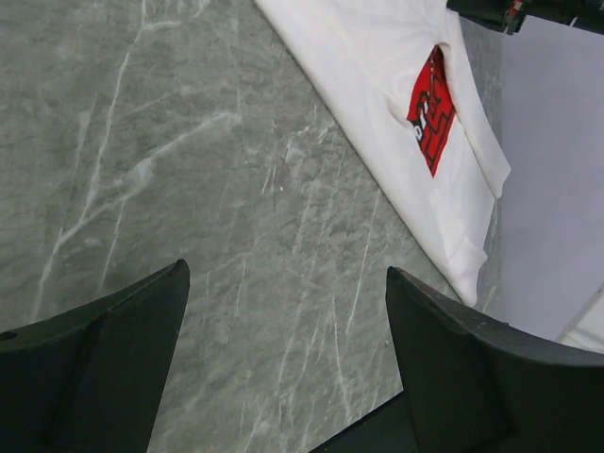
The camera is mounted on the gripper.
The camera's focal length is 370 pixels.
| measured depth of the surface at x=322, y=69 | 35.0cm |
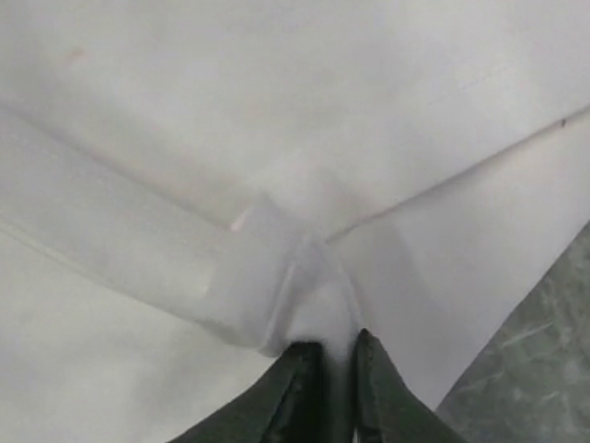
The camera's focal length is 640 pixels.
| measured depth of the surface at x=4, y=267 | 19.2cm |
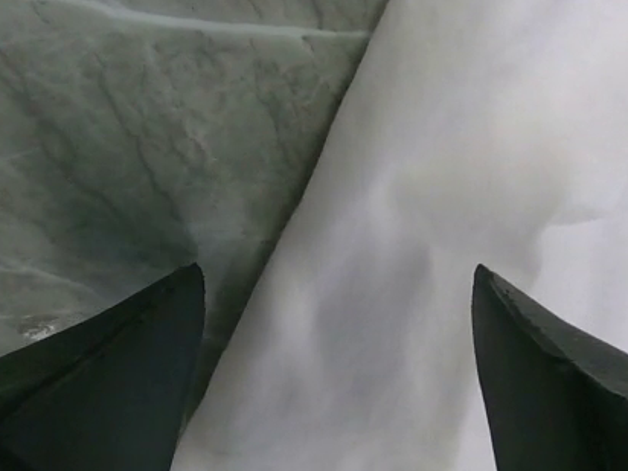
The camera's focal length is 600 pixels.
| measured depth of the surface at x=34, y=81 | 12.2cm |
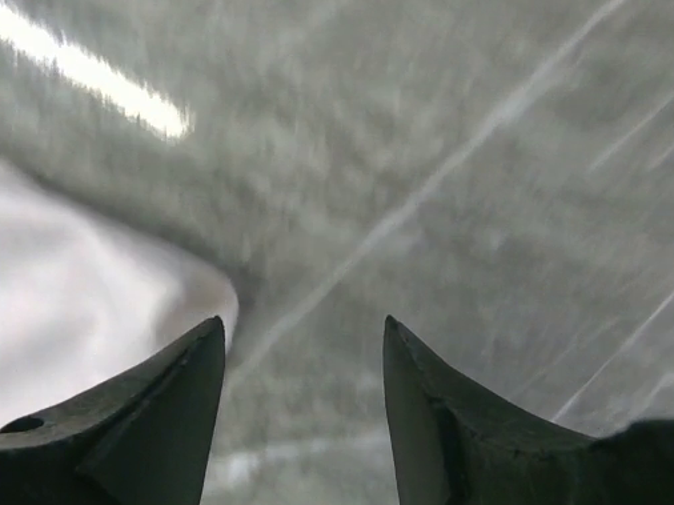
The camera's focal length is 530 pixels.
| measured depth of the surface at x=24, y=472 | 4.9cm |
